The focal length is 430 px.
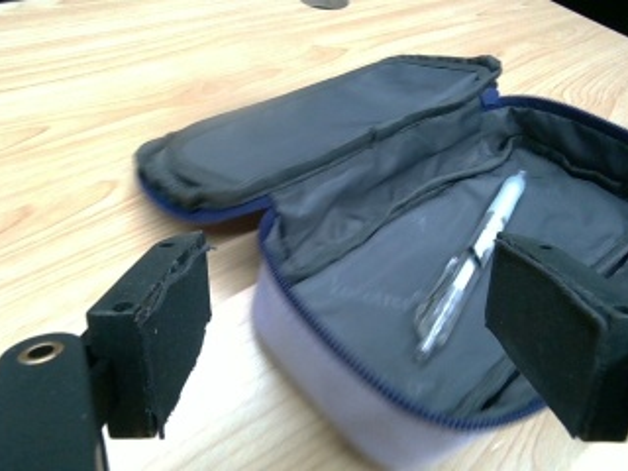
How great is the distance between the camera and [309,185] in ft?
0.65

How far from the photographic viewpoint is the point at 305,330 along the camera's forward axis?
0.14 meters

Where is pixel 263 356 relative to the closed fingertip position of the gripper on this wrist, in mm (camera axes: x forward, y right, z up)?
(64, -28, -43)

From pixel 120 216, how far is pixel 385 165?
13.8 centimetres

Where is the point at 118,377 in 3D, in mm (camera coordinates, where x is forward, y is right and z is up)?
(70, -33, -24)

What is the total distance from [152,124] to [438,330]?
206mm

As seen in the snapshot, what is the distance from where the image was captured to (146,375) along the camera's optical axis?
0.07 m

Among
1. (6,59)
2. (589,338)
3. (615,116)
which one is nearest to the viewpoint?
(589,338)

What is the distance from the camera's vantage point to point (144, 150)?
0.752 ft

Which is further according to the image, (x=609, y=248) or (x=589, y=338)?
(x=609, y=248)

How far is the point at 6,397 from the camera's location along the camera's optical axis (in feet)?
0.18

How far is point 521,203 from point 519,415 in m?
0.14

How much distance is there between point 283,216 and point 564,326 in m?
0.13

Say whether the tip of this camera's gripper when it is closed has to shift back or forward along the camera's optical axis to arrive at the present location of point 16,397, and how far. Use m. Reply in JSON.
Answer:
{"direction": "back", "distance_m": 0.059}

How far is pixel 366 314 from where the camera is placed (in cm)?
19.1

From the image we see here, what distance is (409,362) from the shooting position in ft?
0.59

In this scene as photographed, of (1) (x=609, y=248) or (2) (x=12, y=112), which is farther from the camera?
(2) (x=12, y=112)

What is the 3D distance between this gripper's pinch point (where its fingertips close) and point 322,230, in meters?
0.10

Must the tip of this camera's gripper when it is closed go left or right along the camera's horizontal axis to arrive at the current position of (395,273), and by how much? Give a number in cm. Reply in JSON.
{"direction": "right", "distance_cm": 3.1}

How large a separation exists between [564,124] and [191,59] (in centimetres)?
25.7

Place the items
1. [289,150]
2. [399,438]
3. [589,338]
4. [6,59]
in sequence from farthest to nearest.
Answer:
[6,59] > [289,150] > [399,438] > [589,338]

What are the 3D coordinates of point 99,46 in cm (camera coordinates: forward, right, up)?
(31.5, -16.2, 14.2)

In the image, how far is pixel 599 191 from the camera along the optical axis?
25.0cm

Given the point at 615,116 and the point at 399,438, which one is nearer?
the point at 399,438

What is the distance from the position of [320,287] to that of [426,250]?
0.06 meters

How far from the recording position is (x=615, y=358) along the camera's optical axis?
0.221ft

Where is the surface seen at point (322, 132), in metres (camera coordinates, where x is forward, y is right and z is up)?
(0.223, 0.004, 0.054)
